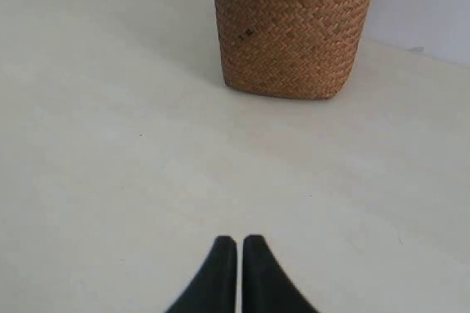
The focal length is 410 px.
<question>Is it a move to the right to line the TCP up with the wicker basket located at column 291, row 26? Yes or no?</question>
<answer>yes</answer>
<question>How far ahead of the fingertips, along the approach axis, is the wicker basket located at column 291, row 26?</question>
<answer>16.3 inches</answer>
